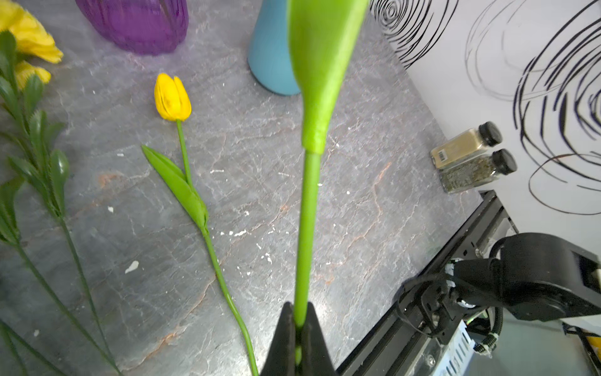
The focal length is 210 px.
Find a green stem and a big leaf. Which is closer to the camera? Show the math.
Green stem: at (61, 220), depth ≈ 16.9 cm
Big leaf: at (167, 170), depth ≈ 21.6 cm
Compare the depths: 16.9 < 21.6
Closer to the camera: green stem
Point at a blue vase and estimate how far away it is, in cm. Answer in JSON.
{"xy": [270, 64], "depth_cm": 28.3}
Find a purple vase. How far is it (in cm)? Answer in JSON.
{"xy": [145, 26], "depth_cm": 22.8}
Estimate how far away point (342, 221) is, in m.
0.301
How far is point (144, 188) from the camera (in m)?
0.212
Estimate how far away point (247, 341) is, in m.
0.202
